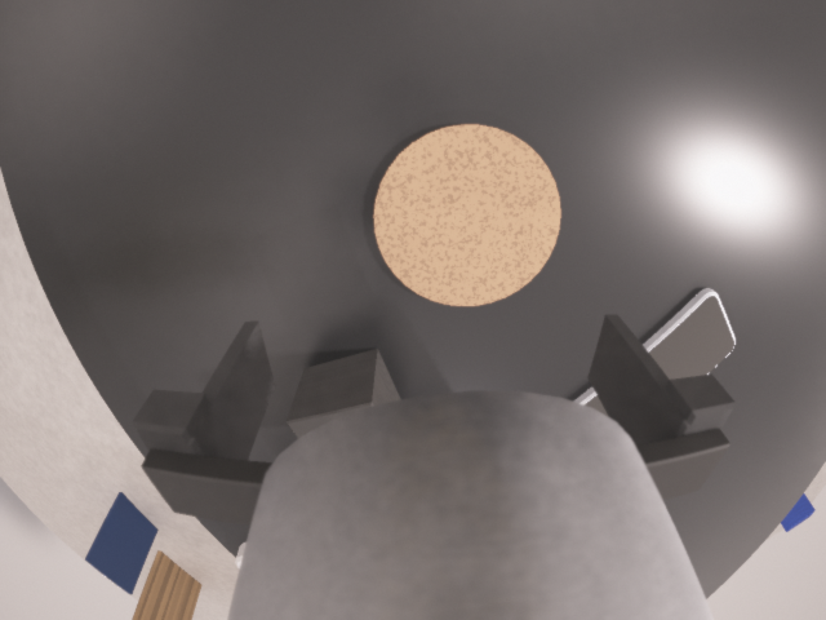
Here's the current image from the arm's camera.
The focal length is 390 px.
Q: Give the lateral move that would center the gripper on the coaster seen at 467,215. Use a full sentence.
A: The arm's lateral step to align the jaws with the coaster seen at 467,215 is 2.0 cm to the right.
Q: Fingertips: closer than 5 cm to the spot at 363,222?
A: no
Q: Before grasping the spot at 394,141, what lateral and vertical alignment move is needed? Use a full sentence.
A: The gripper is lined up with the spot at 394,141 once it moves 1.3 cm to the left and 5.0 cm up.
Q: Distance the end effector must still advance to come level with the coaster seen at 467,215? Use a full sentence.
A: The forward distance from the fingertips along the gripper's pointing direction to the coaster seen at 467,215 is 8.5 cm.
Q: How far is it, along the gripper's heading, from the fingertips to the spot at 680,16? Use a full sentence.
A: In the pointing direction, the distance still to close between the jaws and the spot at 680,16 is 9.2 cm.
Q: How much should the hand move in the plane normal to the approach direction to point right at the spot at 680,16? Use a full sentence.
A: Pointing the fingers straight at the spot at 680,16 calls for a shift of 13.3 cm to the right and 13.4 cm up.
